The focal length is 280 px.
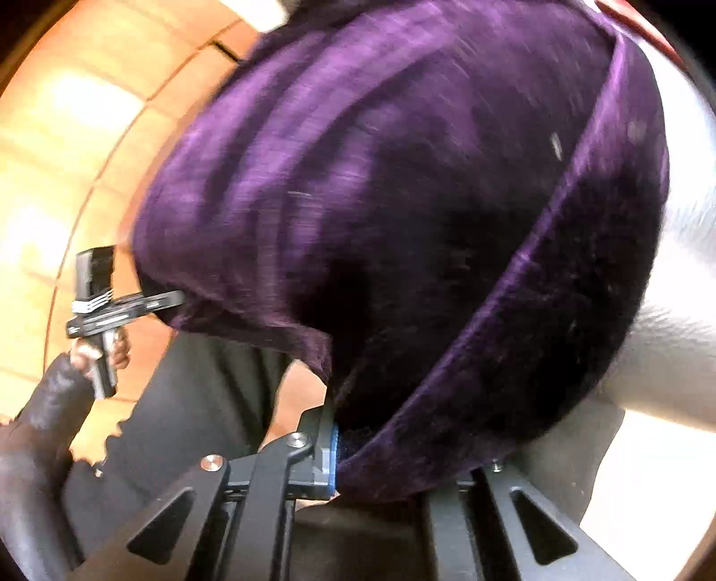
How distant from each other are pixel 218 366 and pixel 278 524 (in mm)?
280

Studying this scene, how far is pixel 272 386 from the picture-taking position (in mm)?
318

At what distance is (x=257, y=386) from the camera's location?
0.983 ft

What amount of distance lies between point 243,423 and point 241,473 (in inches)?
9.22

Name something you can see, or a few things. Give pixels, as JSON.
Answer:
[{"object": "glossy wooden floor", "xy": [53, 148]}]

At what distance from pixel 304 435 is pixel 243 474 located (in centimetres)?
2.7

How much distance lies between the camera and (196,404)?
0.259 metres

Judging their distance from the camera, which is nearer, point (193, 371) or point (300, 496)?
point (300, 496)

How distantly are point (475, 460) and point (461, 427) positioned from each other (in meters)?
0.011

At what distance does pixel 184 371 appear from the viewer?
0.281 m

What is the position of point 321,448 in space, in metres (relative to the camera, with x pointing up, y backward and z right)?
(-0.044, -0.080, -0.009)

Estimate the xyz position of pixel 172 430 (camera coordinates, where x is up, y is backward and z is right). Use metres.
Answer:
(-0.131, -0.234, -0.195)

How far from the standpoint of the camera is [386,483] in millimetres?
68

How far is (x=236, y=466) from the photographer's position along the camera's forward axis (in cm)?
6.7

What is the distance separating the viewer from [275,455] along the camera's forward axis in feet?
0.243

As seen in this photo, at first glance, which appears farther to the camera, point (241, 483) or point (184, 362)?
point (184, 362)

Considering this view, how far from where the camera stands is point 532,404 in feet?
0.173
